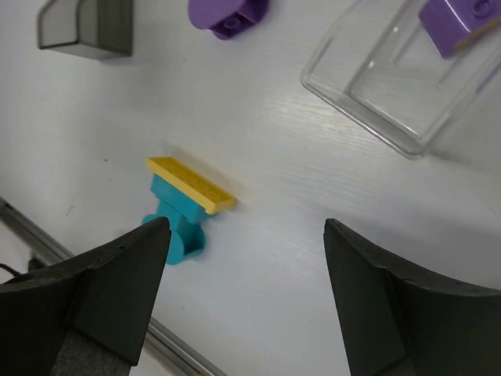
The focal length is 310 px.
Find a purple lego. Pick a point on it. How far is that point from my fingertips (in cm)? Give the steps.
Where the fingertips would meet: at (245, 225), depth ≈ 14.9 cm
Purple lego: at (228, 17), depth ≈ 24.6 cm
Forward = object depth - fingertip depth = 24.6 - 14.9 = 9.7 cm
Right of the fingertips ≈ -1.7 cm
Down from the fingertips ≈ -15.5 cm
Distance = √(forward² + right² + down²) = √(9.7² + (-1.7)² + (-15.5)²) = 18.4 cm
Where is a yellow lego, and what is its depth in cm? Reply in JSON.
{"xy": [206, 193], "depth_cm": 27.6}
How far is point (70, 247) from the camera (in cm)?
46.1
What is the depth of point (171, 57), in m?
0.315
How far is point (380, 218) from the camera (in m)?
0.222
